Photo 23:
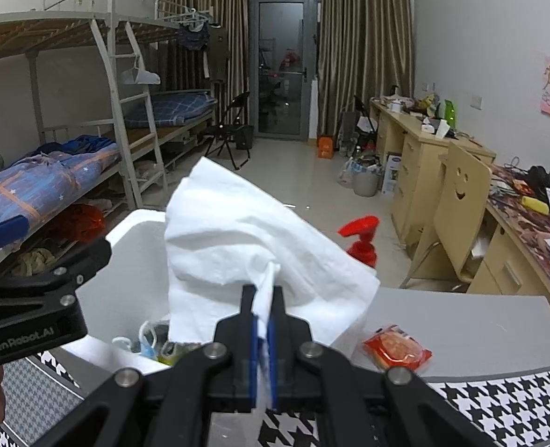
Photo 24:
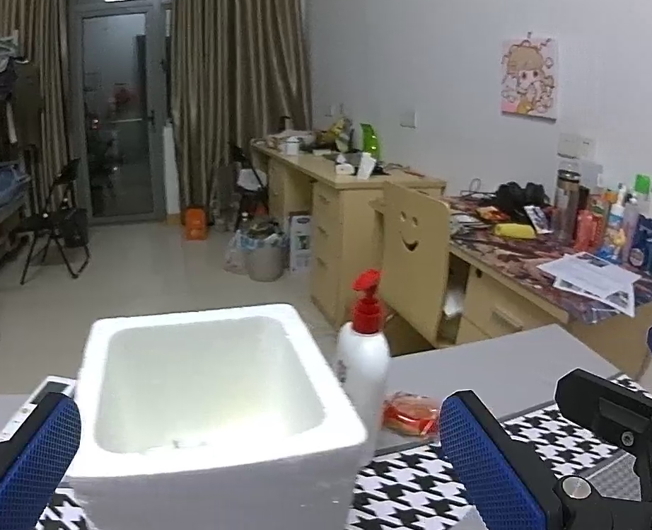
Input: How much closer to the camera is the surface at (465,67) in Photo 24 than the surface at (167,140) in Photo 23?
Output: 67 cm
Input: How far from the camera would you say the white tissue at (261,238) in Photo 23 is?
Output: ~12 cm
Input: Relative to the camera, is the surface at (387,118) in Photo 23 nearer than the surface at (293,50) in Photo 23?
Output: yes
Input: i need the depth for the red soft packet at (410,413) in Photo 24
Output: ~47 cm
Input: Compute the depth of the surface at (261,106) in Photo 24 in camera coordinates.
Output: ~363 cm
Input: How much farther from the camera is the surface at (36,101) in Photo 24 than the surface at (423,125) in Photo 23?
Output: 115 cm
